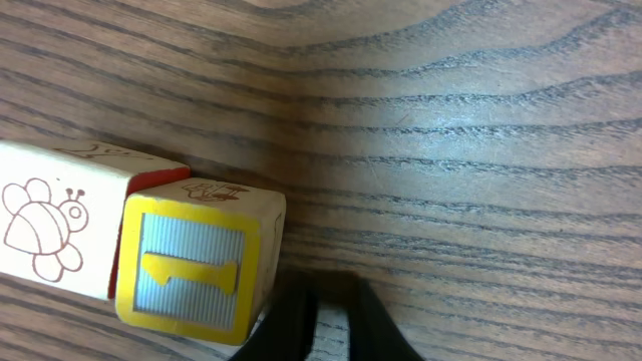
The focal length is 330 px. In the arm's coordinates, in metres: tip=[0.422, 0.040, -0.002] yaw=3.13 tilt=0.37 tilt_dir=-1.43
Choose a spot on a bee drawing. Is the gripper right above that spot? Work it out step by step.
Bee drawing: pixel (43, 225)
Where the gripper would land: (319, 290)
Gap right in the image ≈ -0.057 m
Gap up in the image ≈ 0.025 m
Image right, in the arm's axes = (cos(yaw), sin(yaw)) = (cos(3.13), sin(3.13)) = (-1.000, 0.012)
Image up, in the arm's axes = (-sin(yaw), cos(yaw)) = (-0.012, -1.000)
Move = gap right · image right + gap up · image up = -0.057 · (-1.000, 0.012) + 0.025 · (-0.012, -1.000) = (0.057, -0.026) m
Goal = tip + move = (0.422, 0.040) + (0.057, -0.026) = (0.479, 0.014) m
Length of the move = √(0.057² + (-0.026)²) = 0.063 m
Lined up (within 0.02 m)? 0.063 ≥ 0.02, so no
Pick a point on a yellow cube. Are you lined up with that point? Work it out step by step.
Yellow cube: pixel (204, 224)
Where the gripper would land: (319, 290)
Gap right in the image ≈ -0.022 m
Gap up in the image ≈ 0.027 m
Image right, in the arm's axes = (cos(yaw), sin(yaw)) = (cos(3.13), sin(3.13)) = (-1.000, 0.012)
Image up, in the arm's axes = (-sin(yaw), cos(yaw)) = (-0.012, -1.000)
Move = gap right · image right + gap up · image up = -0.022 · (-1.000, 0.012) + 0.027 · (-0.012, -1.000) = (0.022, -0.027) m
Goal = tip + move = (0.422, 0.040) + (0.022, -0.027) = (0.444, 0.013) m
Length of the move = √(0.022² + (-0.027)²) = 0.035 m
Lined up (within 0.02 m)? 0.035 ≥ 0.02, so no
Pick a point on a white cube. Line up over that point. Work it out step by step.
White cube: pixel (70, 179)
Where the gripper would land: (319, 290)
Gap right in the image ≈ -0.050 m
Gap up in the image ≈ 0.035 m
Image right, in the arm's axes = (cos(yaw), sin(yaw)) = (cos(3.13), sin(3.13)) = (-1.000, 0.012)
Image up, in the arm's axes = (-sin(yaw), cos(yaw)) = (-0.012, -1.000)
Move = gap right · image right + gap up · image up = -0.050 · (-1.000, 0.012) + 0.035 · (-0.012, -1.000) = (0.050, -0.036) m
Goal = tip + move = (0.422, 0.040) + (0.050, -0.036) = (0.472, 0.004) m
Length of the move = √(0.050² + (-0.036)²) = 0.062 m
Lined up before the move (within 0.02 m)? 0.062 ≥ 0.02, so no
